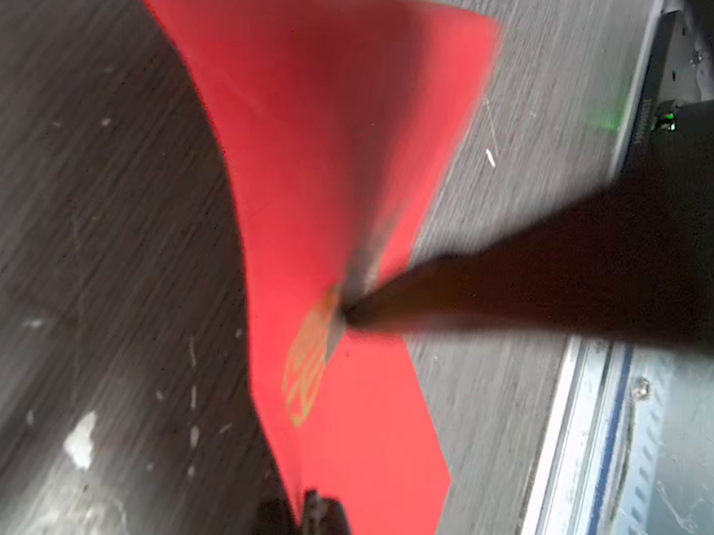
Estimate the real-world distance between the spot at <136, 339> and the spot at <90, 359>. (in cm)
Around 1.1 centimeters, point to point.
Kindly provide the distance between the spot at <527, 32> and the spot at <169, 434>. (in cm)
Close to 22.5 centimeters.
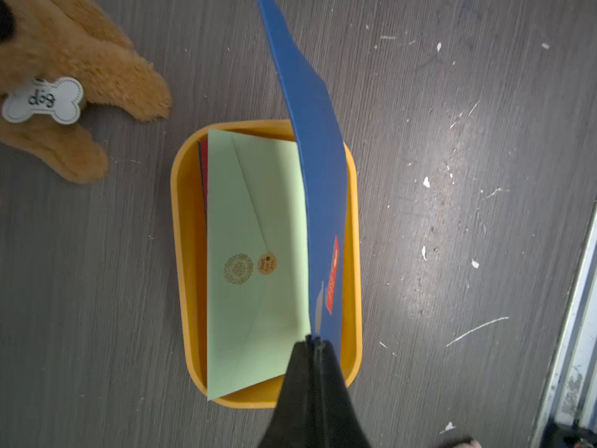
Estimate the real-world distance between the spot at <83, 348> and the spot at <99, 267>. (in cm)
Around 9.6 centimeters, point to point.
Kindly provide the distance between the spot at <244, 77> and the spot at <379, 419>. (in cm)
Close to 40.4 centimeters.
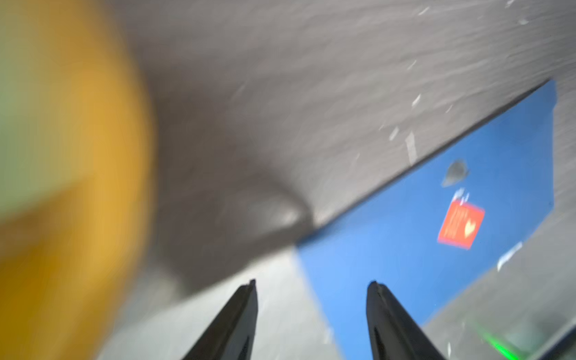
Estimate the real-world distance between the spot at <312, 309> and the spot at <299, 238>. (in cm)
Around 4.2 centimeters, point to point.
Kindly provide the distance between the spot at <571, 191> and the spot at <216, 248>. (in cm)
Close to 30.5 centimeters.
